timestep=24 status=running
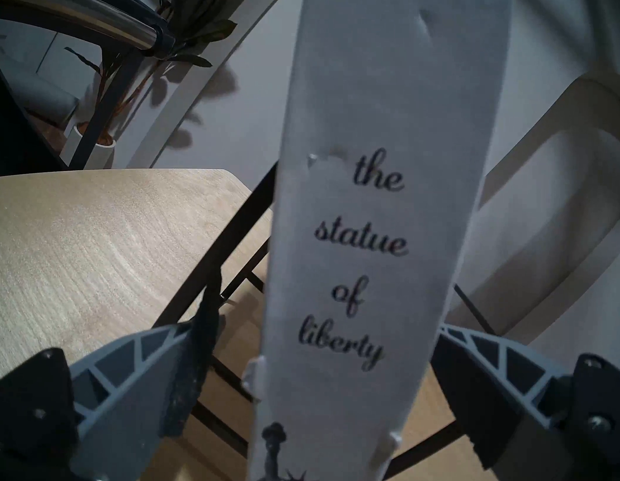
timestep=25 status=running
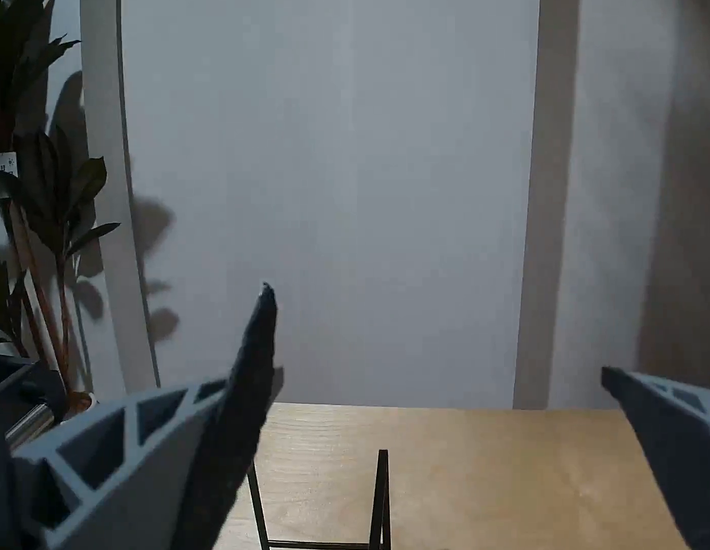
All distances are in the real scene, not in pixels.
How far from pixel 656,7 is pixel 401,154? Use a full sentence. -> The distance of pixel 401,154 from pixel 656,7 is about 0.92 m.
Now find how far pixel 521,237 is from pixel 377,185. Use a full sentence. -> From pixel 377,185 to pixel 521,237 it is 0.44 m.
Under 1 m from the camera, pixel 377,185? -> No
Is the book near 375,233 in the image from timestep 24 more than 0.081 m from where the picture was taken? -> No
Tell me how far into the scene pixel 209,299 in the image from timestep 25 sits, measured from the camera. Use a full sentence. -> Along the camera's viewing axis, pixel 209,299 in the image from timestep 25 is 1.82 m out.
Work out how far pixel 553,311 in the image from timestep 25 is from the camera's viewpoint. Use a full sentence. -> Measured from the camera, pixel 553,311 in the image from timestep 25 is 1.63 m away.
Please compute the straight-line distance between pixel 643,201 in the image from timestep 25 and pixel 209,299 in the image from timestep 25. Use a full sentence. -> A straight line from pixel 643,201 in the image from timestep 25 to pixel 209,299 in the image from timestep 25 would be 1.51 m long.
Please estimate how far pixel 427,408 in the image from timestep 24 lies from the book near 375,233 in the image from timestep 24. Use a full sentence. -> Pixel 427,408 in the image from timestep 24 and the book near 375,233 in the image from timestep 24 sit about 0.38 m from each other.
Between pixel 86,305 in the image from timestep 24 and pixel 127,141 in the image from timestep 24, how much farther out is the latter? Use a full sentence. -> The depth of pixel 127,141 in the image from timestep 24 exceeds that of pixel 86,305 in the image from timestep 24 by 1.23 m.
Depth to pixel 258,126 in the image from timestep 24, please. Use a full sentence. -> Pixel 258,126 in the image from timestep 24 appears at a camera distance of 1.44 m.
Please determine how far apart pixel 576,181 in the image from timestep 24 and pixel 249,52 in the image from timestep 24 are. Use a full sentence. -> The distance of pixel 576,181 in the image from timestep 24 from pixel 249,52 in the image from timestep 24 is about 1.79 m.
